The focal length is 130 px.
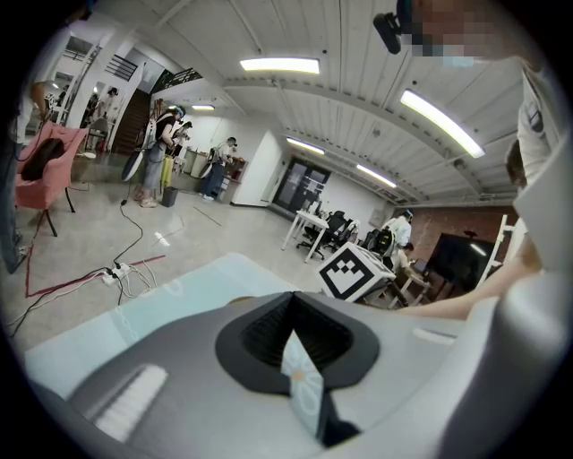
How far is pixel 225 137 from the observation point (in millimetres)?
3539

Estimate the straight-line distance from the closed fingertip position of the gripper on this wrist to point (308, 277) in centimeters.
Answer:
200.0

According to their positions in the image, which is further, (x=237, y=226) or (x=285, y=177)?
(x=285, y=177)

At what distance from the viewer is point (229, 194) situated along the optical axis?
3.501m

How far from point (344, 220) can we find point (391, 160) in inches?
80.91

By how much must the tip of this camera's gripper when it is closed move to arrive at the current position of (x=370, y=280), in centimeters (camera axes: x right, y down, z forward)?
(8.0, 0.3, 2.0)

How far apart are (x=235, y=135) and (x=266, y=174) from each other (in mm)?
1598

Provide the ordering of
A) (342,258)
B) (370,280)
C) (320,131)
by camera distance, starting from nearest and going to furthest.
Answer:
(370,280) < (342,258) < (320,131)

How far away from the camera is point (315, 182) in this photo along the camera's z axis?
457.2cm

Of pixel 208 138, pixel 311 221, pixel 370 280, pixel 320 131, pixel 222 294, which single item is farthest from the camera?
pixel 208 138

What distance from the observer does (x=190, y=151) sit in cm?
335.8

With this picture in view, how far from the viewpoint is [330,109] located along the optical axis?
2.161 meters

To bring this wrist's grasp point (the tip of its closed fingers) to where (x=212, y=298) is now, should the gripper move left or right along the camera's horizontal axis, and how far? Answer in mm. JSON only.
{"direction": "left", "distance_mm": 182}

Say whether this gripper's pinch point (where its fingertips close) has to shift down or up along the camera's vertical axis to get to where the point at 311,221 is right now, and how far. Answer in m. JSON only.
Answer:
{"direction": "up", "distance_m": 0.165}

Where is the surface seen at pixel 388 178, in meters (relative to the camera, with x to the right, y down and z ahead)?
(2.644, -1.331, 3.033)

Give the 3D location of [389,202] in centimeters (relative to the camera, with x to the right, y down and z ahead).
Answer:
(349.9, -92.5, 408.1)

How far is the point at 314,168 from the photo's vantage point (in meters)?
4.527

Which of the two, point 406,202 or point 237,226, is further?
point 406,202

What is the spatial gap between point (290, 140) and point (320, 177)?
1.653m

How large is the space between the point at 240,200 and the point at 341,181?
3.408 metres

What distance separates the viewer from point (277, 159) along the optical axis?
14.936 ft

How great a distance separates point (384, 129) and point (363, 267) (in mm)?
3123

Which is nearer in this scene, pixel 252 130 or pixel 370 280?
pixel 370 280

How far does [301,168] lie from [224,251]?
4.118 metres

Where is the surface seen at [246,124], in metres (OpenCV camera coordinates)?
(-1.277, -3.117, 3.347)

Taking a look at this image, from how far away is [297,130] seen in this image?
3655 millimetres

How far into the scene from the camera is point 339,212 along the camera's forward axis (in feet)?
9.724
